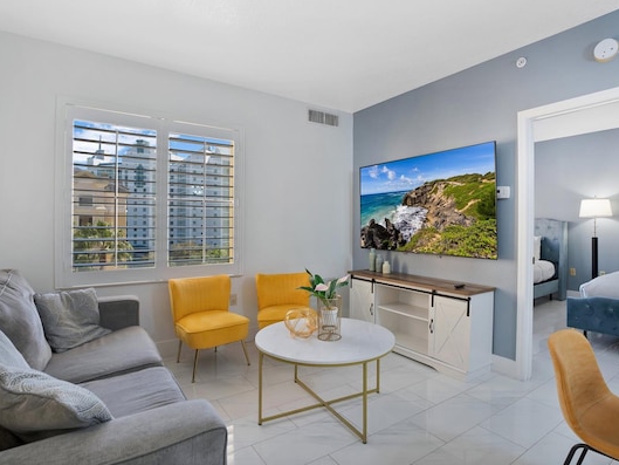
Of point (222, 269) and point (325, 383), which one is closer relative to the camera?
point (325, 383)

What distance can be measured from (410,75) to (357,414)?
3.02 metres

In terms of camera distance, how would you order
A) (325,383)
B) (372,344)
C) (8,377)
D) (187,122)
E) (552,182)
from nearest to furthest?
(8,377) < (372,344) < (325,383) < (187,122) < (552,182)

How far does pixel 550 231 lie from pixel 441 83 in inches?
152

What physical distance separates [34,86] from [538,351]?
5.04 metres

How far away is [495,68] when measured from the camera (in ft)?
9.83

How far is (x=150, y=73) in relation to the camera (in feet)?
11.1

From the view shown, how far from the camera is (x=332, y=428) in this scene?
2.22 metres

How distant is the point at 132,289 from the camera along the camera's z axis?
334 centimetres

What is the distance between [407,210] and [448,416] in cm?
205

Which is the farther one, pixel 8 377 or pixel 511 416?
pixel 511 416

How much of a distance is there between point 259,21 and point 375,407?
284 cm

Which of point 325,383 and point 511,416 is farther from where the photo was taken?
point 325,383

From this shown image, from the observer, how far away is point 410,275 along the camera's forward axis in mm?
3768

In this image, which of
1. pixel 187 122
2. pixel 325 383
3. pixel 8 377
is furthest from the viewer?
pixel 187 122

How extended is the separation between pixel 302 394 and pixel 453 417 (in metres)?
1.06

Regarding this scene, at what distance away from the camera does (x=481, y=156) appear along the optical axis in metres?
3.03

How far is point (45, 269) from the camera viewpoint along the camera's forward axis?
3.02m

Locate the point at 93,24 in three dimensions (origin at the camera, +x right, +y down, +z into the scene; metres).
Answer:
(-1.58, -1.53, 2.71)

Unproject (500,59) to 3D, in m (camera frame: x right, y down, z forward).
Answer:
(1.65, -1.49, 2.96)

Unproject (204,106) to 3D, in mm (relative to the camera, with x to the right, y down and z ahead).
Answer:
(-1041, -1265, 3631)

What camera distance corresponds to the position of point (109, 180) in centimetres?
322

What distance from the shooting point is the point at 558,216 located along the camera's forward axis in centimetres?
578
